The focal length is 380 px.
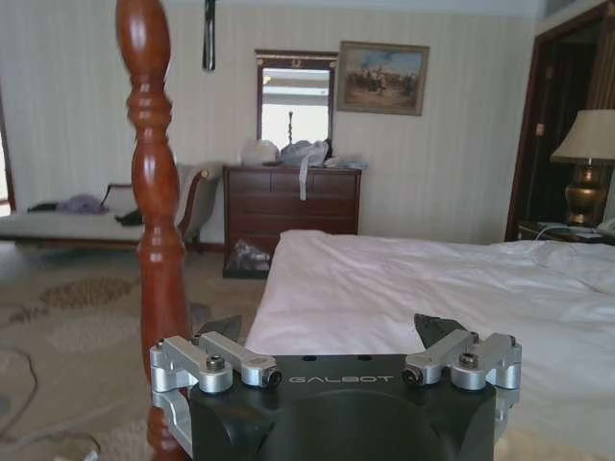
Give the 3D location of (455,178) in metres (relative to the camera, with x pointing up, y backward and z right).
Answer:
(0.569, -3.716, 1.443)

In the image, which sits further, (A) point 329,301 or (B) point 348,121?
(B) point 348,121

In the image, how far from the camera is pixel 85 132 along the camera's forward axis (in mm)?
3587

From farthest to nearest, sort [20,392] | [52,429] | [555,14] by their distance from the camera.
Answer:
[555,14], [20,392], [52,429]

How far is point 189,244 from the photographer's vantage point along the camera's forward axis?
3.734 m

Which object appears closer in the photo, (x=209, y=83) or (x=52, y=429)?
(x=52, y=429)

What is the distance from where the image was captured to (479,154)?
3.668 m

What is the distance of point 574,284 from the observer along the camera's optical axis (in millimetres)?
1269

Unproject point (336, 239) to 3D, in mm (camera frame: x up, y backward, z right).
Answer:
(-17, -1734, 125)

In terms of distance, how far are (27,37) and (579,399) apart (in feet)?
15.080

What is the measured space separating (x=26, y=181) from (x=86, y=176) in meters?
0.600

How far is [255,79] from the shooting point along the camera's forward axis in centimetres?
349.8

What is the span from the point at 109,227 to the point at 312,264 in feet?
7.702

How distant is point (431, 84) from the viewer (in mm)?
3526

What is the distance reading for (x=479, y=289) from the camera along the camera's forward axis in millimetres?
1171

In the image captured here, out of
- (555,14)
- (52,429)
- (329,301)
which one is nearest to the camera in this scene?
(329,301)

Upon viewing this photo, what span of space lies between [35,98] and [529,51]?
182.47 inches

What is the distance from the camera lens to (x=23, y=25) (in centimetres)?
338.5

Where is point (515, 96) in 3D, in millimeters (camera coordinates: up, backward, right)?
(1321, -3552, 1950)

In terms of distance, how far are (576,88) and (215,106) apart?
3218 millimetres

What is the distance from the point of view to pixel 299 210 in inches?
128.65

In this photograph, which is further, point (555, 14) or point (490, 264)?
point (555, 14)

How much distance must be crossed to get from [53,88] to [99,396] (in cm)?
320.5
